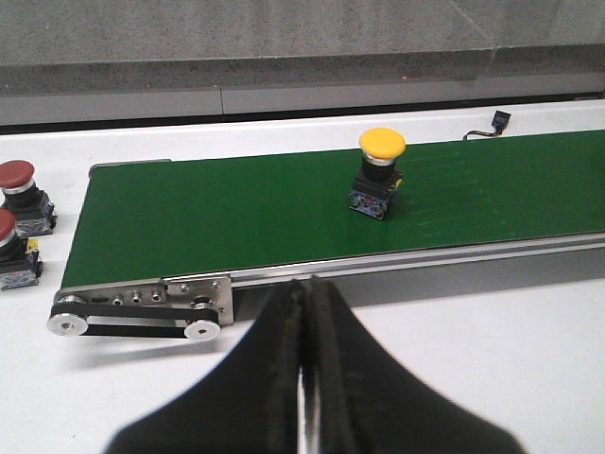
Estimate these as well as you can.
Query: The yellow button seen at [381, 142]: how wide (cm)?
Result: The width of the yellow button seen at [381, 142] is 3.7 centimeters.
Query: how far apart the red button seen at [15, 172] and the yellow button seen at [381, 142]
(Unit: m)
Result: The 3D distance between the red button seen at [15, 172] and the yellow button seen at [381, 142] comes to 0.340 meters.
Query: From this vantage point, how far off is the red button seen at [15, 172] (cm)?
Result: The red button seen at [15, 172] appears at a camera distance of 43.9 centimeters.
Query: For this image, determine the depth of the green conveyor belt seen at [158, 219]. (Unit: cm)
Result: The range from the camera to the green conveyor belt seen at [158, 219] is 40.8 centimeters.
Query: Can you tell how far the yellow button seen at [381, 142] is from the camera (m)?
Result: The camera sees the yellow button seen at [381, 142] at a depth of 0.382 meters.
